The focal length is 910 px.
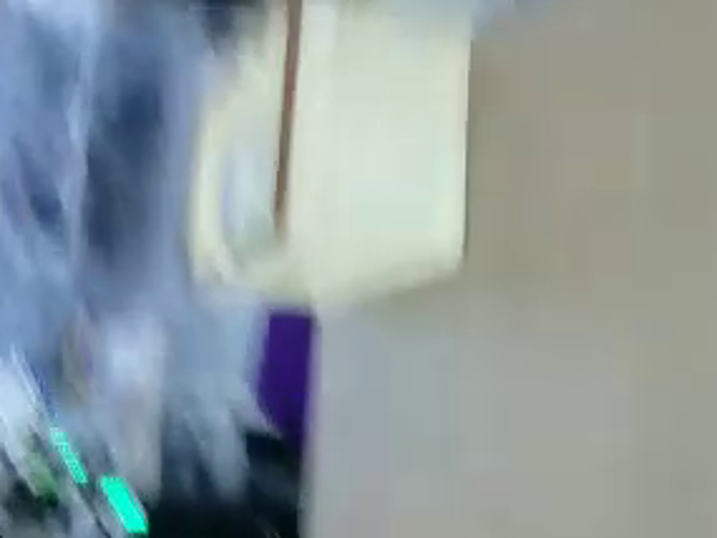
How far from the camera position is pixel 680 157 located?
25.40 inches

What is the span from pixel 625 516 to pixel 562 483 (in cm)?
8.3

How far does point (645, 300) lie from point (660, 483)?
13.8 centimetres

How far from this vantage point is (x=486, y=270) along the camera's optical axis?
88.0 centimetres

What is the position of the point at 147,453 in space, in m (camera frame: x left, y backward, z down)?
(0.726, -3.013, 0.637)

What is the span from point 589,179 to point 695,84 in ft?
0.450

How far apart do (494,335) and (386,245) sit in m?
0.141

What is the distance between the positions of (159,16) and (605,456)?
3.382 meters

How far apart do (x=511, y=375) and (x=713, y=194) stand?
278mm

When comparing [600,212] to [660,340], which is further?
[600,212]

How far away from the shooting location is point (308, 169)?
2.848ft

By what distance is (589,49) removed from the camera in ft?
2.509

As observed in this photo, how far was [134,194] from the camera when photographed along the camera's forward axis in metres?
5.301

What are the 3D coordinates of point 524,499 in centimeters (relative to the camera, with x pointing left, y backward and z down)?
(-14.8, -76.7, 19.9)

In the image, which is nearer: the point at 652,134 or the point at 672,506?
the point at 672,506

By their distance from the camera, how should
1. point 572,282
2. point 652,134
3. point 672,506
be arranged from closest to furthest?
point 672,506 → point 652,134 → point 572,282

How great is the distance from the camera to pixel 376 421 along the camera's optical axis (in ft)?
3.486

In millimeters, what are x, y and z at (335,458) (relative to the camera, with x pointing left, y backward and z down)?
(28, -1159, 247)

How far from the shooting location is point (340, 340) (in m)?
1.185

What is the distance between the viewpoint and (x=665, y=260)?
65.1 cm

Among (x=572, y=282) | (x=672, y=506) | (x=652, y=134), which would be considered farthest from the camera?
(x=572, y=282)

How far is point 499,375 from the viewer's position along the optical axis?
837mm
